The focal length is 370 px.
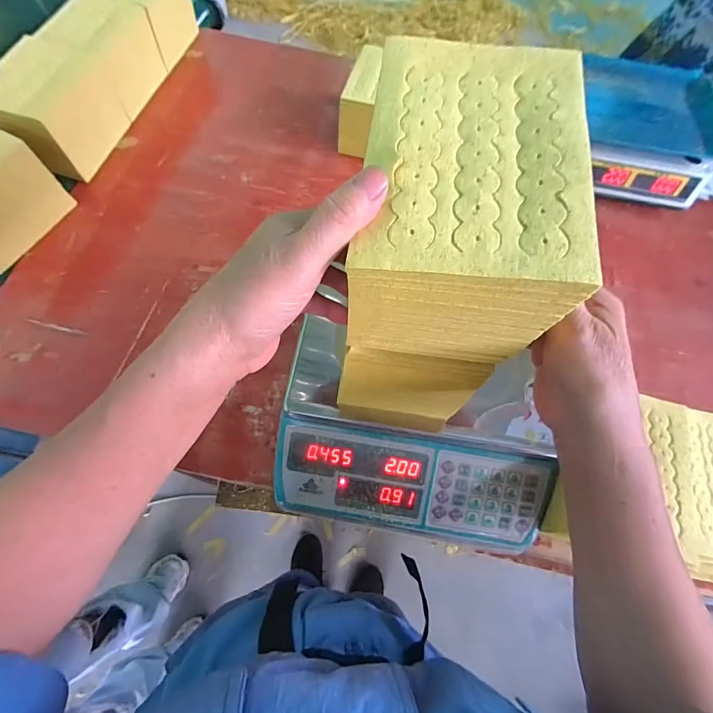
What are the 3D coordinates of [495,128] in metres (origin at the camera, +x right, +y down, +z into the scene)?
(0.076, -0.125, 0.204)

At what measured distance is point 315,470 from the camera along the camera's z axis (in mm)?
408

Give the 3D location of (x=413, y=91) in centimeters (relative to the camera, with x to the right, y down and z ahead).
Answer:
(3.3, -15.2, 21.4)

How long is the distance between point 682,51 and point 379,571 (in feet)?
4.953

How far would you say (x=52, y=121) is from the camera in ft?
1.846

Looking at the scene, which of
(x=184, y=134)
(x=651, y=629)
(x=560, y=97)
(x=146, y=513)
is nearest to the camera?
(x=560, y=97)

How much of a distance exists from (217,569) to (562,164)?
132.5 centimetres

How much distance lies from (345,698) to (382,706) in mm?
22

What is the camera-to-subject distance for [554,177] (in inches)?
7.43

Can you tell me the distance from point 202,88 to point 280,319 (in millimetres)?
817

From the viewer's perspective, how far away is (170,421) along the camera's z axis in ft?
0.624

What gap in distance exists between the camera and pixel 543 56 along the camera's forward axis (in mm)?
220

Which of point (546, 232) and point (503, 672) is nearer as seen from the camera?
point (546, 232)

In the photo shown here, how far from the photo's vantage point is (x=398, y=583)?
1.161 metres

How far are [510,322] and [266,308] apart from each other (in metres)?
0.137

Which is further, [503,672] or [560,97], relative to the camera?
[503,672]

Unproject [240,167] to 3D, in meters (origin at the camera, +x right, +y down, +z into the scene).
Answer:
(-0.207, -0.336, 0.662)

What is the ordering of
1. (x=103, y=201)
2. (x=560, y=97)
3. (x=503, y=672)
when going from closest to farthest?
(x=560, y=97) < (x=103, y=201) < (x=503, y=672)

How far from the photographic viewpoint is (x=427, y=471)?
403mm

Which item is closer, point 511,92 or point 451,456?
point 511,92

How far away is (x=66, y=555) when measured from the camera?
0.632ft

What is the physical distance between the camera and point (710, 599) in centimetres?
43.2

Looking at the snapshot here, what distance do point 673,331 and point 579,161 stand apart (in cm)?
52.2
